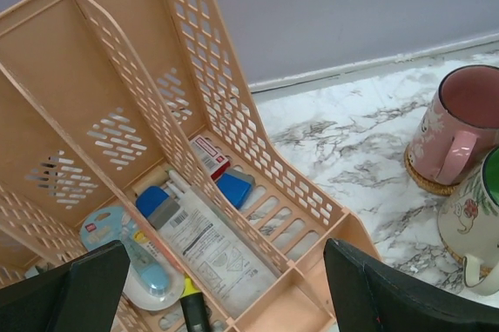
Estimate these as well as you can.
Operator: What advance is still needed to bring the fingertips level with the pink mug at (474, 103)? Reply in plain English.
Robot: 244 millimetres along the approach axis.
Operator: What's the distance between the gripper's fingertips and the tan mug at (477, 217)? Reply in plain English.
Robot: I estimate 301 millimetres.
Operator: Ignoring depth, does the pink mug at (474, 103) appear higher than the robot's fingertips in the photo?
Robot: Yes.
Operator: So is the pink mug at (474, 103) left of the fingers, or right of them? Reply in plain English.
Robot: From what I can see, right.
